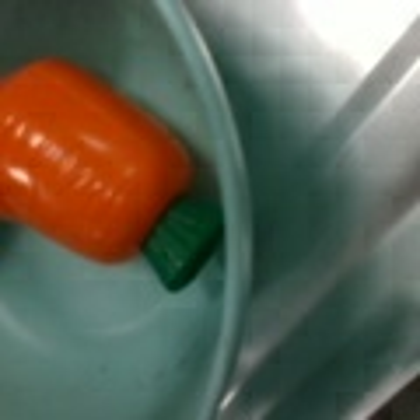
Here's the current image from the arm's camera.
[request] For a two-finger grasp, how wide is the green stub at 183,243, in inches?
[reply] 0.4 in
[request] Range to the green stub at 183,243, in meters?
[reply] 0.105 m
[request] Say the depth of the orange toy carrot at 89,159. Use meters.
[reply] 0.104 m
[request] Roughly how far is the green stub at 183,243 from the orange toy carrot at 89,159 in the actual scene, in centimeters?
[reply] 2.5 cm
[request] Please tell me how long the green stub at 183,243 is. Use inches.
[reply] 0.7 in
